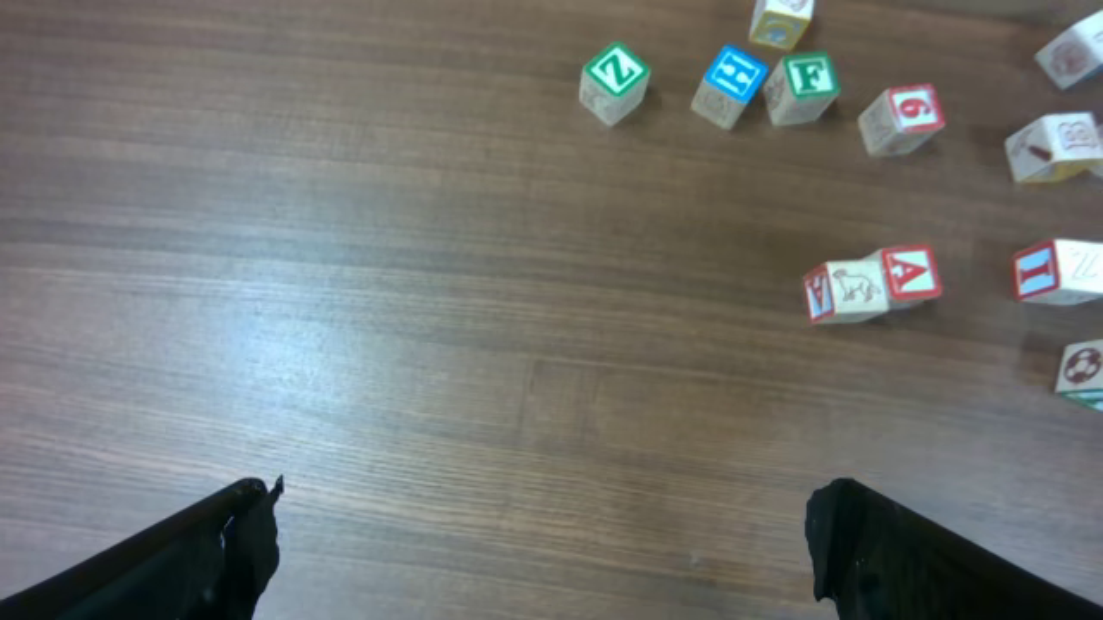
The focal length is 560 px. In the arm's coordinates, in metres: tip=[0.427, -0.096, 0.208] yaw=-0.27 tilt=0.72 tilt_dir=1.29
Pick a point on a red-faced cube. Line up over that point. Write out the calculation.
Red-faced cube: pixel (1059, 266)
Going straight down, the gripper lands at: (544, 476)
Gap right in the picture ≈ 0.284 m
Gap up in the picture ≈ 0.115 m
Picture right, in the arm's axes = (cos(yaw), sin(yaw)) = (cos(-0.27), sin(-0.27)) = (0.964, -0.267)
Picture up, in the arm's axes = (-sin(yaw), cos(yaw)) = (0.267, 0.964)
Move = gap right × picture right + gap up × picture up = 0.284 × (0.964, -0.267) + 0.115 × (0.267, 0.964) = (0.304, 0.035) m
Goal = tip + move = (0.427, -0.096) + (0.304, 0.035) = (0.731, -0.061) m
Length of the move = √(0.304² + 0.035²) = 0.306 m
Lined up before the move (within 0.02 m)? 0.306 ≥ 0.02, so no
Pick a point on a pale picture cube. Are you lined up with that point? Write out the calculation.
Pale picture cube: pixel (614, 74)
Going straight down, the gripper lands at: (544, 476)
Gap right in the picture ≈ 0.038 m
Gap up in the picture ≈ 0.231 m
Picture right, in the arm's axes = (cos(yaw), sin(yaw)) = (cos(-0.27), sin(-0.27)) = (0.964, -0.267)
Picture up, in the arm's axes = (-sin(yaw), cos(yaw)) = (0.267, 0.964)
Move = gap right × picture right + gap up × picture up = 0.038 × (0.964, -0.267) + 0.231 × (0.267, 0.964) = (0.098, 0.213) m
Goal = tip + move = (0.427, -0.096) + (0.098, 0.213) = (0.525, 0.117) m
Length of the move = √(0.098² + 0.213²) = 0.234 m
Lined up (within 0.02 m)? 0.234 ≥ 0.02, so no
